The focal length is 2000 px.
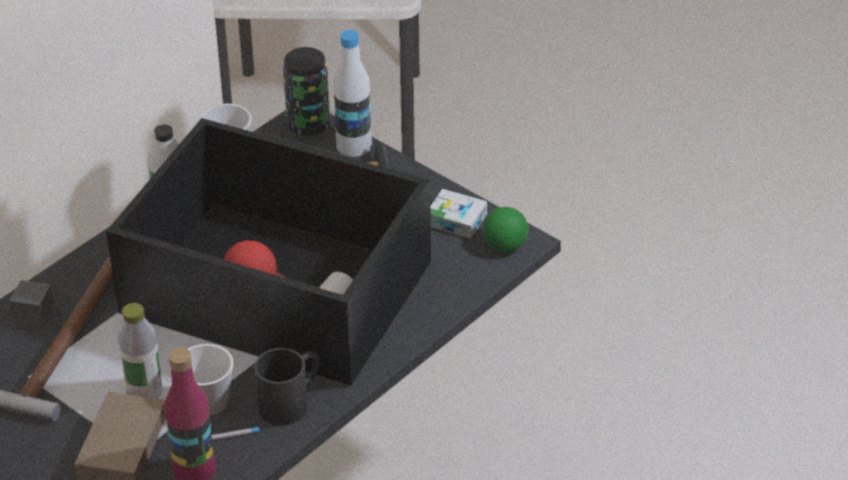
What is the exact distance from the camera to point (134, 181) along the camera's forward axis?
143.26 inches

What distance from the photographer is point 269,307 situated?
2.956m

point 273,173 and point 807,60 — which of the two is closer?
point 273,173

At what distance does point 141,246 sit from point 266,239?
298 millimetres

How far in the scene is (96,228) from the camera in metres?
3.615

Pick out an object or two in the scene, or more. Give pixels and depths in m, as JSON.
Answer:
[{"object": "ball", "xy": [505, 229], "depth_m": 3.166}, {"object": "bottle", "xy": [352, 99], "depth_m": 3.323}]

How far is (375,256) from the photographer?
2953 mm

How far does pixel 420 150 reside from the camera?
438.9 cm

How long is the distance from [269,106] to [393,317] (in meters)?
1.510

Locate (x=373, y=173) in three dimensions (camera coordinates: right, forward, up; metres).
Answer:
(-0.078, 3.107, 0.103)

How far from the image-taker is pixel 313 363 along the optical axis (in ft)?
9.721

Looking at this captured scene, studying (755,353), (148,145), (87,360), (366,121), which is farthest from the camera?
(755,353)

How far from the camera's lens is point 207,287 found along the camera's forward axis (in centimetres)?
298.6

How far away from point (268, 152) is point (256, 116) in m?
1.324

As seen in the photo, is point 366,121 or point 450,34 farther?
point 450,34

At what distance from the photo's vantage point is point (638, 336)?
155.33 inches

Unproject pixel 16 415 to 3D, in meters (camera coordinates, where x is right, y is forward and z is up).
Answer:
(-0.601, 2.955, -0.259)

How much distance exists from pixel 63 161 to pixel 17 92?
0.200 metres
